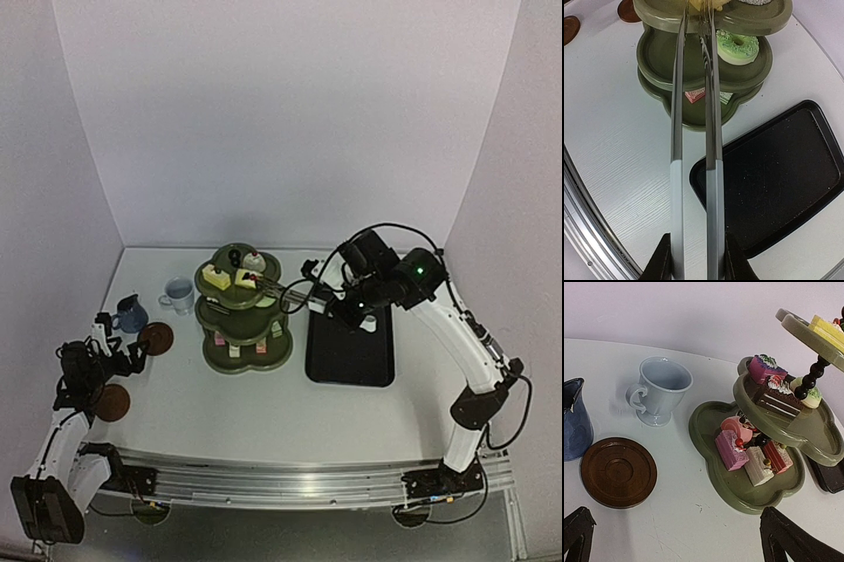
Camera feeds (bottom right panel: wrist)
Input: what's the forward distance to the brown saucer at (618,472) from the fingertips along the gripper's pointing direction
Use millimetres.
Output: around 147 mm
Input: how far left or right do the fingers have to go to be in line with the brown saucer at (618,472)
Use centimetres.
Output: left: 8.4 cm
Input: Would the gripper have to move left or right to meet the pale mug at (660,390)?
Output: left
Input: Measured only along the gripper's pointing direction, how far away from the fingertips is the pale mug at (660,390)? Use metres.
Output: around 0.206 m
